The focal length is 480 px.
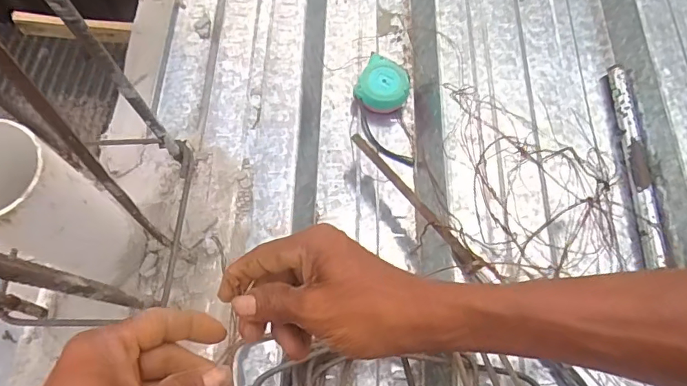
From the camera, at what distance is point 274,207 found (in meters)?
0.63

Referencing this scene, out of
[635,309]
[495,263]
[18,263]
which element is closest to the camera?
[635,309]

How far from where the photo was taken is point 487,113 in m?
0.70

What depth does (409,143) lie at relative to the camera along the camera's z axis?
732mm

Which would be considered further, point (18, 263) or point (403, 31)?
point (403, 31)

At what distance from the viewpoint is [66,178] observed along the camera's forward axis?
1.393 ft

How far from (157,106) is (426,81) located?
0.42 metres

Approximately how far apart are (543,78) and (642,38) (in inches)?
6.75

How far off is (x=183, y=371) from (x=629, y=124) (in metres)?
0.73

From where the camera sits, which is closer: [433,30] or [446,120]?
[446,120]

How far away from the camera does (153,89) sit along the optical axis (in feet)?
2.47

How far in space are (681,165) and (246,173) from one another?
2.010 feet

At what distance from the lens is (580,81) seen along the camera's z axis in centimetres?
79.9

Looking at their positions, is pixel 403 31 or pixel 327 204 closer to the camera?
pixel 327 204

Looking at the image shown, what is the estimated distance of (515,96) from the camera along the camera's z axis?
711 mm

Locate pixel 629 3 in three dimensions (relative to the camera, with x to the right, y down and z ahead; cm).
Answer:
(50.0, -33.2, 84.2)

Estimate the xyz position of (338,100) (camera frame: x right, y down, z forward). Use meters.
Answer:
(-0.008, -0.147, 0.764)

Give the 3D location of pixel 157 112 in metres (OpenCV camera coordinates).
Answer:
(-0.286, -0.123, 0.738)

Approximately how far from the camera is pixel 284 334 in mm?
309

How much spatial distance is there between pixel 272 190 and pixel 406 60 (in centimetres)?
34.1

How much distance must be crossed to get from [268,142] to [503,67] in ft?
1.24

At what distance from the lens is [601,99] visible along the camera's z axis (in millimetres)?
787

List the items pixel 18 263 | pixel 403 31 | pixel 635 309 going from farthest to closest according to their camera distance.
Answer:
pixel 403 31
pixel 18 263
pixel 635 309
